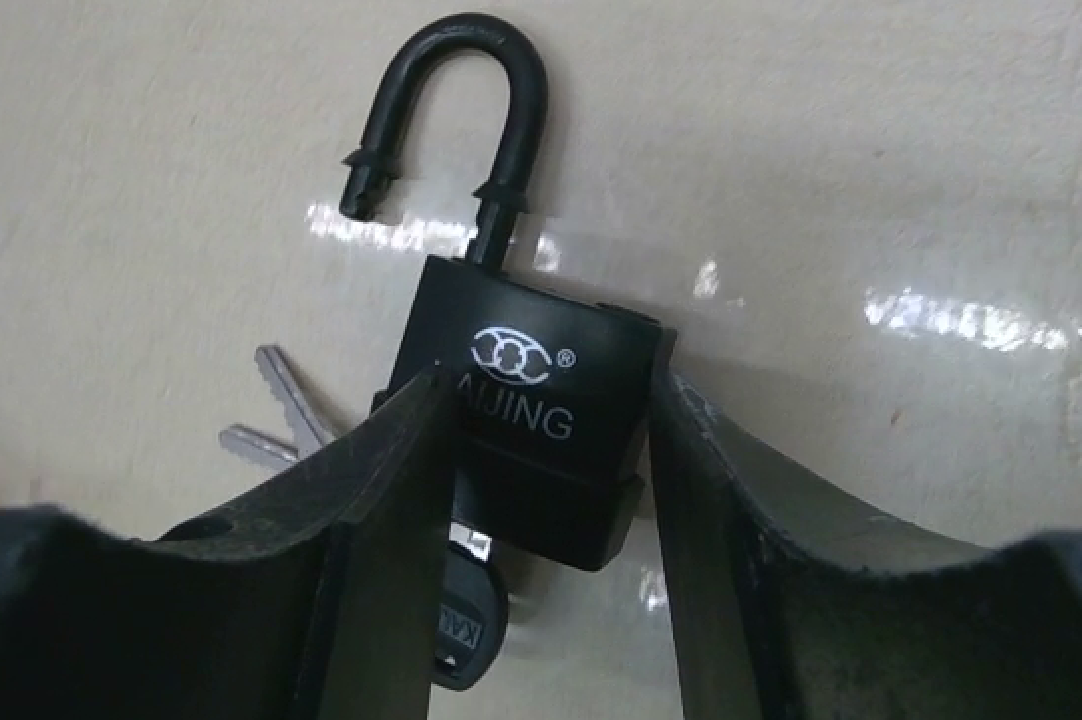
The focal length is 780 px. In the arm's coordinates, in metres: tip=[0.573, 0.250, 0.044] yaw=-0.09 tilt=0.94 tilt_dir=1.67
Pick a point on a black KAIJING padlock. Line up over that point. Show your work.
Black KAIJING padlock: pixel (552, 371)
Where the gripper would land: (556, 382)
Offset right in the image ≈ 0.000 m
Offset up in the image ≈ 0.002 m
Image right, in the arm's axes = (cos(yaw), sin(yaw)) = (cos(-0.09), sin(-0.09)) = (0.996, -0.090)
Image up, in the arm's axes = (-sin(yaw), cos(yaw)) = (0.090, 0.996)
Move = offset right × image right + offset up × image up = 0.000 × (0.996, -0.090) + 0.002 × (0.090, 0.996) = (0.000, 0.002) m
New position = tip + move = (0.573, 0.250) + (0.000, 0.002) = (0.573, 0.252) m
Distance to move = √(0.000² + 0.002²) = 0.002 m
Lined up before moving (within 0.02 m)? 0.002 < 0.02, so yes
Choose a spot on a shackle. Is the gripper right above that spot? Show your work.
Shackle: pixel (463, 30)
Where the gripper would land: (556, 382)
Offset right in the image ≈ -0.024 m
Offset up in the image ≈ 0.075 m
Image right, in the arm's axes = (cos(yaw), sin(yaw)) = (cos(-0.09), sin(-0.09)) = (0.996, -0.090)
Image up, in the arm's axes = (-sin(yaw), cos(yaw)) = (0.090, 0.996)
Move = offset right × image right + offset up × image up = -0.024 × (0.996, -0.090) + 0.075 × (0.090, 0.996) = (-0.017, 0.077) m
New position = tip + move = (0.573, 0.250) + (-0.017, 0.077) = (0.556, 0.327) m
Distance to move = √((-0.017)² + 0.077²) = 0.079 m
Lined up (within 0.02 m)? 0.079 ≥ 0.02, so no
